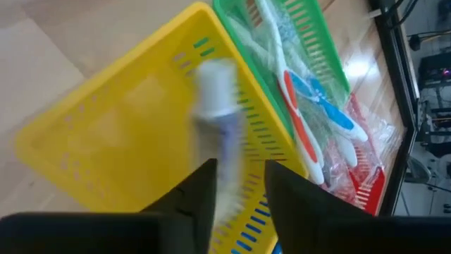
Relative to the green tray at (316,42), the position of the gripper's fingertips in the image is lower.
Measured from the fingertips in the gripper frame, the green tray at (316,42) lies 3.2 inches right, 2.2 inches up and 5.6 inches forward.
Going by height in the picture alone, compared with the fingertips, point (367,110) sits higher.
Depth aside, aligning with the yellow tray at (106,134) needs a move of 3.4 inches left and 0.1 inches up.
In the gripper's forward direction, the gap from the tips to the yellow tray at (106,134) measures 1.5 inches.
